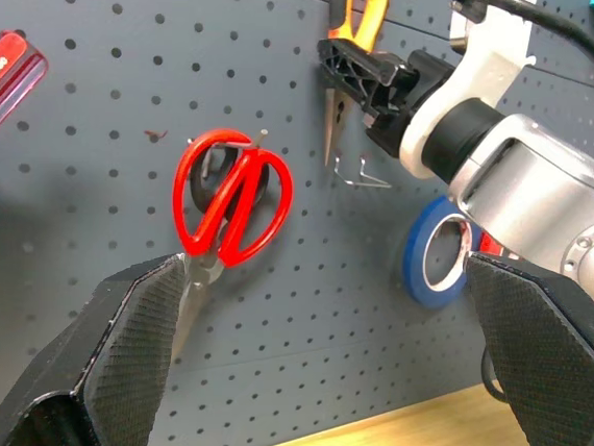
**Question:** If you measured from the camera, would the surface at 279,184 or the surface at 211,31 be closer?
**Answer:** the surface at 211,31

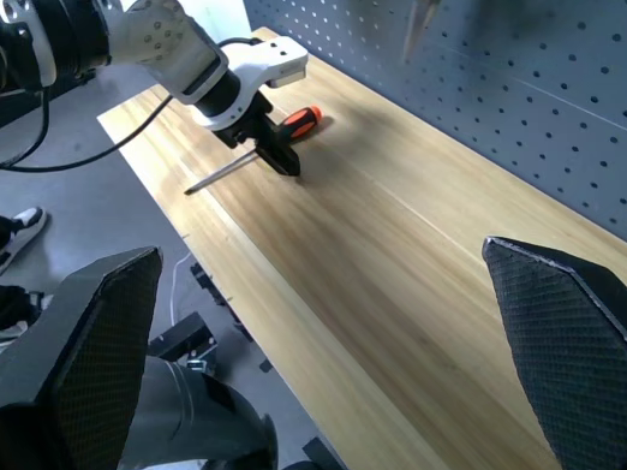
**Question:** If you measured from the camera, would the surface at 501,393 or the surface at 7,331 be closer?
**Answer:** the surface at 501,393

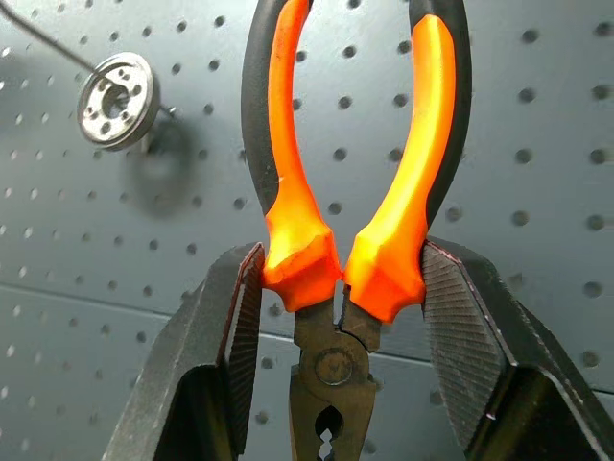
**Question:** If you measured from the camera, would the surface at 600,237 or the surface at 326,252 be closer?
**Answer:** the surface at 326,252

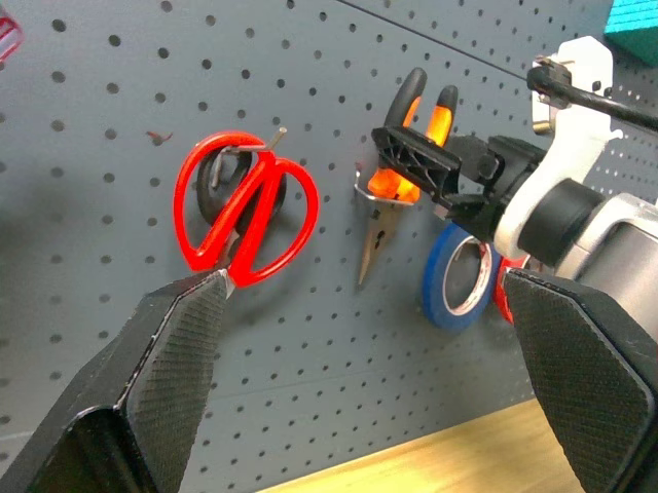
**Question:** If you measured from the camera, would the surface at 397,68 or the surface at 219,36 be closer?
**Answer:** the surface at 219,36

